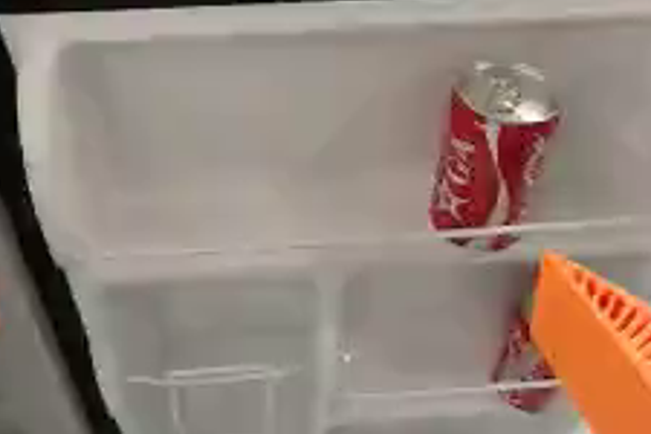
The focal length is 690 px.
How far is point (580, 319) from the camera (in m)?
0.158
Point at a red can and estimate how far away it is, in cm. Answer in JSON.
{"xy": [504, 114], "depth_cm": 35.9}
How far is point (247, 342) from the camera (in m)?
0.461
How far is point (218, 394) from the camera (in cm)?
49.7
